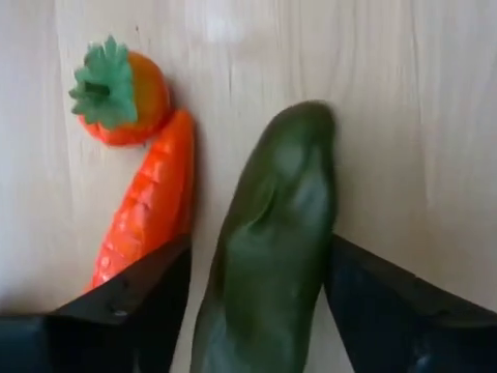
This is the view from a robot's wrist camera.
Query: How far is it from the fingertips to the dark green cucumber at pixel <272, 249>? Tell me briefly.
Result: The distance from the fingertips to the dark green cucumber at pixel <272, 249> is 14 mm.
